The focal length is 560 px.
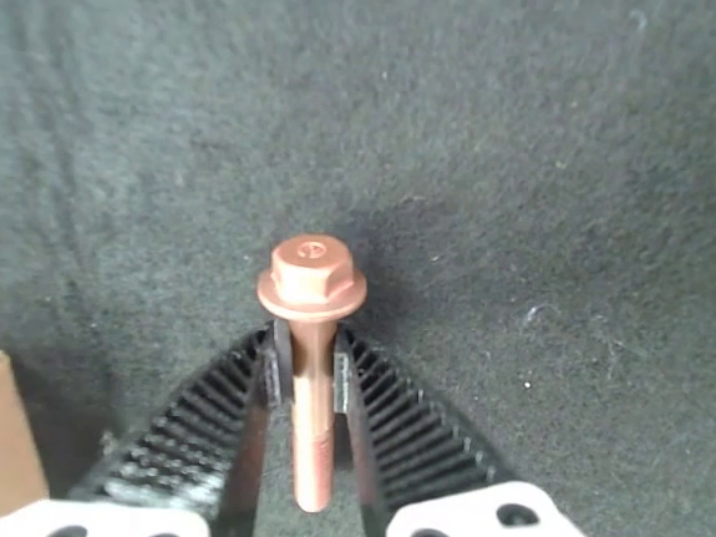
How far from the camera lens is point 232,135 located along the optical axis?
107 mm

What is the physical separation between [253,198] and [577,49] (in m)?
0.065

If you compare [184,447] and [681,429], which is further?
[681,429]

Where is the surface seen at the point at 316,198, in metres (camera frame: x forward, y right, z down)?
(0.112, -0.008, -0.014)

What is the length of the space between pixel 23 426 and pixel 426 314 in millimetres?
102

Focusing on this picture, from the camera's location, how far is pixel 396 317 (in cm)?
12.2

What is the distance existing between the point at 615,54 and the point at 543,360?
63 millimetres

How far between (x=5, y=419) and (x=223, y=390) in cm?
7.0

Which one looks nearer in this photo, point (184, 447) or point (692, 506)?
point (184, 447)

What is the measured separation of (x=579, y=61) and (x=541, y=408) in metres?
0.074

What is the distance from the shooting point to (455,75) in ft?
0.336

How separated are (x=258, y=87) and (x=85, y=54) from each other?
0.102ft

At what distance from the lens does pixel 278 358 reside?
0.117 m

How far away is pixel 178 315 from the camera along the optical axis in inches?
4.81

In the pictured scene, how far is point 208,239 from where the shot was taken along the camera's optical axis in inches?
4.54

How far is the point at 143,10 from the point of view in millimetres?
99

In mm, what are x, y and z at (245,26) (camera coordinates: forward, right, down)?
(100, -20, -42)

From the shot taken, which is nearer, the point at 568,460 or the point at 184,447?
the point at 184,447

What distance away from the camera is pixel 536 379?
0.127 meters

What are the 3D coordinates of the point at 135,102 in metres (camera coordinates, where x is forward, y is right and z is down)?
(0.105, -0.041, -0.031)

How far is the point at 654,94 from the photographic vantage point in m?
0.103
